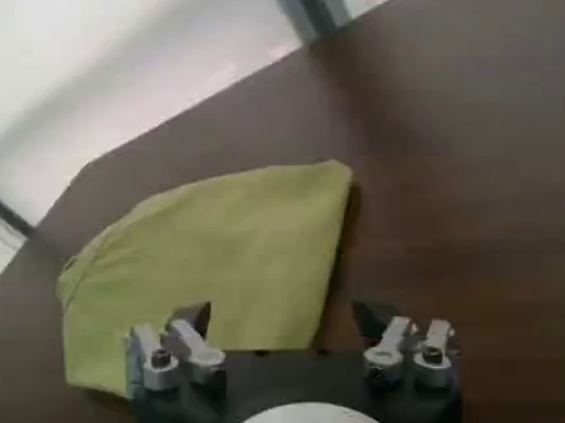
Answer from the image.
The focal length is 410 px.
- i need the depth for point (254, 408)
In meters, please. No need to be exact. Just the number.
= 0.11
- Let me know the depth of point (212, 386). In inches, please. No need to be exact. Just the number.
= 5
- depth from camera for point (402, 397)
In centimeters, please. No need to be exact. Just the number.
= 11
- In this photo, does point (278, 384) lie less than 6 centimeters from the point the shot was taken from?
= No.
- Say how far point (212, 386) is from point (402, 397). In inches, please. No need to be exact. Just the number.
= 2
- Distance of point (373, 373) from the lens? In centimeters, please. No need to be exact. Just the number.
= 12
